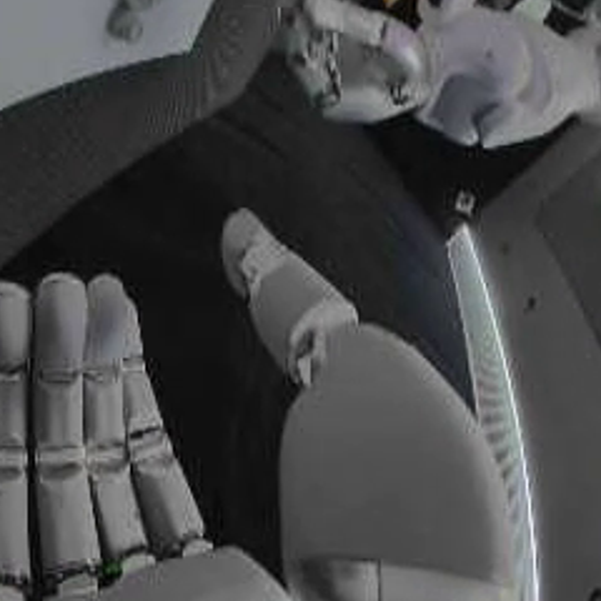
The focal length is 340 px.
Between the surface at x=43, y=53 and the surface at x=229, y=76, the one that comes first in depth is the surface at x=43, y=53.
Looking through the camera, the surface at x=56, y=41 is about 14.5 centimeters away.
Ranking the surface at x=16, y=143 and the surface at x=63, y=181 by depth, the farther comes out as the surface at x=63, y=181.
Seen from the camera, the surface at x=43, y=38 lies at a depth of 13.4 centimeters.
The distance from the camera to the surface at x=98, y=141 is 28.0 centimeters.
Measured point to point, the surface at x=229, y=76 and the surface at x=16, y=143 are 47.4 centimeters apart.
